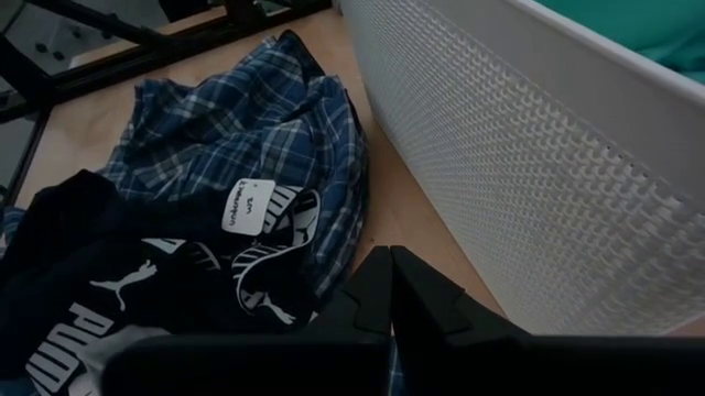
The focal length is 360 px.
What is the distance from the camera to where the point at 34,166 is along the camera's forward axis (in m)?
0.514

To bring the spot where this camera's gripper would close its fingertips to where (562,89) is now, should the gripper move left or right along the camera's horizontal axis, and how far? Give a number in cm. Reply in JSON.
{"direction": "right", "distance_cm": 5.3}

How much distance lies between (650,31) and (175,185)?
46.4cm

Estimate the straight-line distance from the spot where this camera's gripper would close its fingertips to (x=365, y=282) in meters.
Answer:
0.033

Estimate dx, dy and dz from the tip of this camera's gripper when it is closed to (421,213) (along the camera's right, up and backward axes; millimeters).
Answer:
(52, 5, -231)

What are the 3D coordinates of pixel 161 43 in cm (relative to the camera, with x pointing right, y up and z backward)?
(-34.5, 27.8, -62.8)

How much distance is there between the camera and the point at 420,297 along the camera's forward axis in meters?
0.071

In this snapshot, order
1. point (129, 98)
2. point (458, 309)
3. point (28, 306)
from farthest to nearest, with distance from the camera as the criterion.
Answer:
point (129, 98), point (28, 306), point (458, 309)

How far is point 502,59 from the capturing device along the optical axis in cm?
12.9

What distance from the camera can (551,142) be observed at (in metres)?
0.126

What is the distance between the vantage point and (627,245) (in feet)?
0.373

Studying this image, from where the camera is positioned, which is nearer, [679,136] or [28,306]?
[679,136]

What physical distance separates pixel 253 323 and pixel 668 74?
0.776ft

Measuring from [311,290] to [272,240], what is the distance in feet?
0.186

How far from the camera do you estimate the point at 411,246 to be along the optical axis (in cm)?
32.0

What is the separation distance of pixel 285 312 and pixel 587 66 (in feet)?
0.717

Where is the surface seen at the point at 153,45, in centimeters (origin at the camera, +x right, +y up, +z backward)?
(-35.8, 27.4, -62.7)

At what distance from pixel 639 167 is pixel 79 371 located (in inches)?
11.35

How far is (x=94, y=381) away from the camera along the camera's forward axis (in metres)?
0.208

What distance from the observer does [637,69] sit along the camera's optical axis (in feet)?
0.264

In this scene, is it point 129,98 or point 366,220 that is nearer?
point 366,220

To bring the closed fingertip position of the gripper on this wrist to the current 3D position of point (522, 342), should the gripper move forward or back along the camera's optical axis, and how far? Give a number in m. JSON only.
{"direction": "back", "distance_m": 0.073}

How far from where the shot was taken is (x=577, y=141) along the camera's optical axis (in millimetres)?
114

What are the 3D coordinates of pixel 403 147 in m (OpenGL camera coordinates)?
(0.046, 0.049, -0.338)

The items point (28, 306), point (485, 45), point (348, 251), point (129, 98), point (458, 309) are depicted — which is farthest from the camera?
point (129, 98)

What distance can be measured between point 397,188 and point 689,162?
0.939ft

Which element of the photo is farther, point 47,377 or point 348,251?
point 348,251
